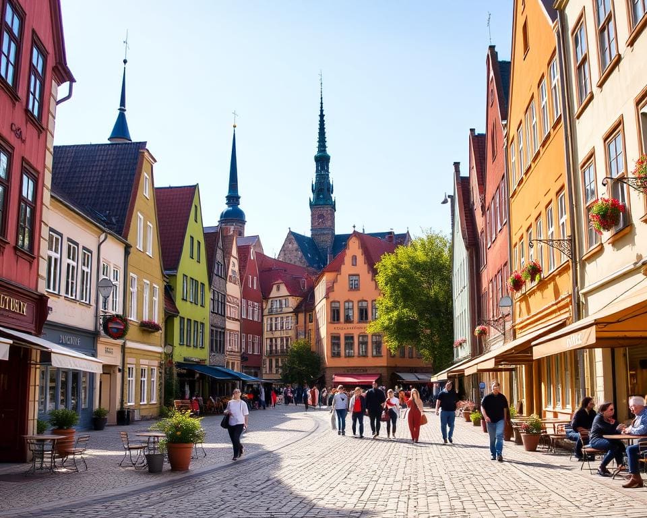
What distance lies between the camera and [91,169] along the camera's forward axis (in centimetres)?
3594

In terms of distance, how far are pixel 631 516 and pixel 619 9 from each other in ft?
31.2

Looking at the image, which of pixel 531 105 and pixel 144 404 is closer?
pixel 531 105

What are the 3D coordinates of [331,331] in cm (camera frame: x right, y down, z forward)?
(77, 724, 7956)

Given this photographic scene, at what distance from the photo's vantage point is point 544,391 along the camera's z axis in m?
22.4

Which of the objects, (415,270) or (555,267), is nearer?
(555,267)

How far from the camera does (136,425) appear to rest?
102 ft

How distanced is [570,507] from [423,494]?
2.29 metres

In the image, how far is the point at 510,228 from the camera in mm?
26641

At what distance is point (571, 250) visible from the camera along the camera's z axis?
1784cm

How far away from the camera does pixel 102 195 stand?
34344 mm

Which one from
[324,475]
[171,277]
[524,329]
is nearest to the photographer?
[324,475]

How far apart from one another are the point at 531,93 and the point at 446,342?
35534 millimetres

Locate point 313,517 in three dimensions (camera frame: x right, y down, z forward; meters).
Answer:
(-0.11, 3.00, 9.23)

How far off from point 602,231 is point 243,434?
649 inches

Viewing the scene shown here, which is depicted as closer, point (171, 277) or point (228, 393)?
point (171, 277)

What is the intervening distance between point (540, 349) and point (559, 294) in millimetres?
4887

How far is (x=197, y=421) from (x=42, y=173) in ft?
22.8

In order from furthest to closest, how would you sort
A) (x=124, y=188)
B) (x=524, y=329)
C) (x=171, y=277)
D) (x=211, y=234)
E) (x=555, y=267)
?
(x=211, y=234), (x=171, y=277), (x=124, y=188), (x=524, y=329), (x=555, y=267)

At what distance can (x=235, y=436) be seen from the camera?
56.7 ft

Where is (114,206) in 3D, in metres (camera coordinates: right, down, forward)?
(-8.86, -2.21, 33.72)

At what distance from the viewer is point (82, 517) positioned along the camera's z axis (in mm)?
9414

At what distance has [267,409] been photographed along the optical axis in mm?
56281
